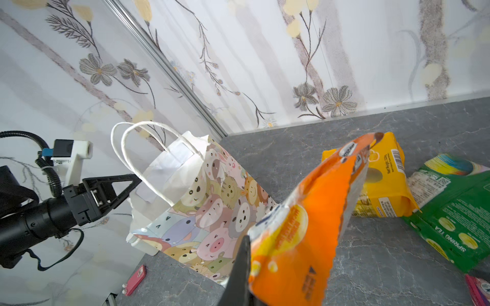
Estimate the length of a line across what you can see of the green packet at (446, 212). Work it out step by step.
Actual span ≈ 16.1 cm
Edges: (446, 153), (446, 258)
Span in pixels = 258 − 153 = 105 px
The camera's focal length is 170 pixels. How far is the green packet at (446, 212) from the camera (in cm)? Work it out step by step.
Depth = focal length × actual span / span in pixels = 170 × 16.1 / 105 = 26.1 cm
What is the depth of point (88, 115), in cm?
58.3
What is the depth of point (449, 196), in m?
0.255
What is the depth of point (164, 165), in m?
0.401
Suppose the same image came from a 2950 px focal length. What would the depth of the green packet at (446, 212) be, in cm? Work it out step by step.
Depth = focal length × actual span / span in pixels = 2950 × 16.1 / 105 = 452.3 cm
